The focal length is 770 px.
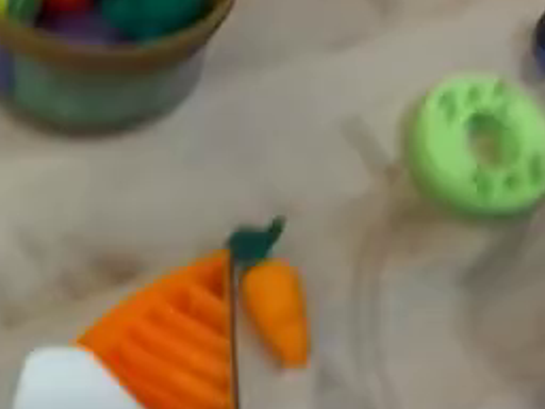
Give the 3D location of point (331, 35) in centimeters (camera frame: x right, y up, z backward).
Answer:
(3.6, 10.4, -49.6)

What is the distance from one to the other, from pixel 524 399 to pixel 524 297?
0.200ft

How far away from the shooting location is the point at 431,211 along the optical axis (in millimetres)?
461

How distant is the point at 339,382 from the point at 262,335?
4.8 centimetres

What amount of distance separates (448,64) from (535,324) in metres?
0.175

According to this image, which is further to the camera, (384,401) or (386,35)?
(386,35)

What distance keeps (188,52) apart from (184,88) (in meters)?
0.047

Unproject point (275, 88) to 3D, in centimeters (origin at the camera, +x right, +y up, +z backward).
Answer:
(0.1, 6.7, -46.6)

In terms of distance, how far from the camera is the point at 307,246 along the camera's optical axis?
42.7 centimetres

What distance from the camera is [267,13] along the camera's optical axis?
48.8 centimetres

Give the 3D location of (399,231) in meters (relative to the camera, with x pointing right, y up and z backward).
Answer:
(0.072, -0.016, -0.449)

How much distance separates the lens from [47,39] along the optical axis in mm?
329

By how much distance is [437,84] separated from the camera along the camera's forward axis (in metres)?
0.504

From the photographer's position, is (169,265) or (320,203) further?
(320,203)

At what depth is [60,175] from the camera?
0.400 metres

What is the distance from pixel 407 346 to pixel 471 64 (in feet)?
0.663

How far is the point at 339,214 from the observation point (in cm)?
44.2

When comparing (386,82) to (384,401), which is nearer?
(384,401)

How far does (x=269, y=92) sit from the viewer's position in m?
0.463

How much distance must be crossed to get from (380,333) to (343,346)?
0.023m

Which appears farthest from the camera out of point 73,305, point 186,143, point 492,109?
point 492,109

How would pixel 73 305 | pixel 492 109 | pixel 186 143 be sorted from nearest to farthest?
pixel 73 305, pixel 186 143, pixel 492 109

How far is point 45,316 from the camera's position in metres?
0.367
